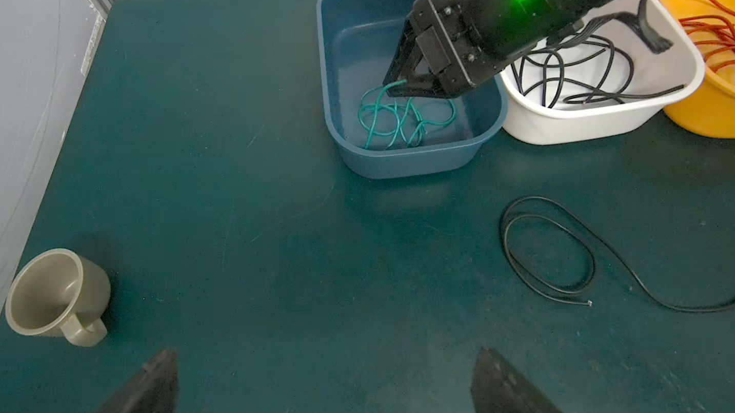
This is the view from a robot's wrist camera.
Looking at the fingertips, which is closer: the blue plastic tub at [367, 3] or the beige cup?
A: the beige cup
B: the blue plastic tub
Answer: A
